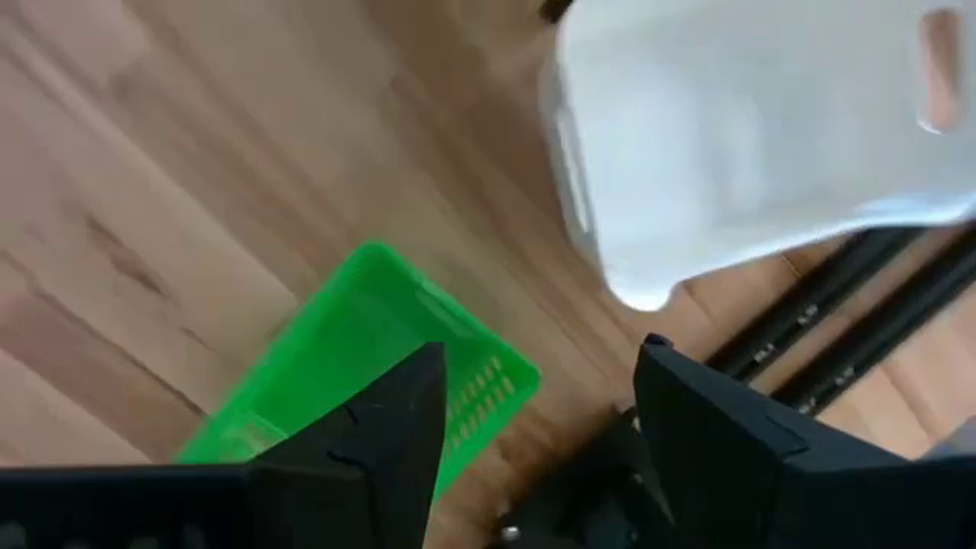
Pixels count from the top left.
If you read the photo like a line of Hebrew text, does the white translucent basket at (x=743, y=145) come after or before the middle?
before

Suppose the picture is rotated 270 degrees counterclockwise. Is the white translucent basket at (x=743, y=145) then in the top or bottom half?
bottom

